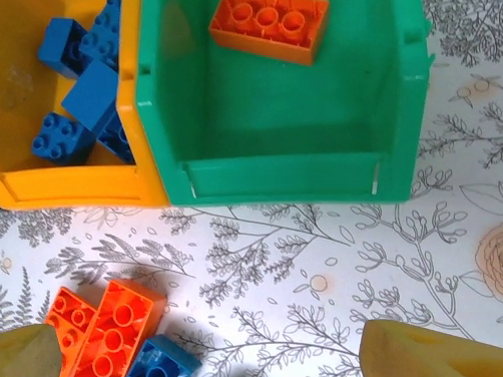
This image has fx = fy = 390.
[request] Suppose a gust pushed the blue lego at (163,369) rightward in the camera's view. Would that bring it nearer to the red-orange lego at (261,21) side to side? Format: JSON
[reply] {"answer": "yes"}
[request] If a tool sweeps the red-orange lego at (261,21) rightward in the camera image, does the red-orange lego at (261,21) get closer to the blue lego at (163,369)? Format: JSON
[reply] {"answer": "no"}
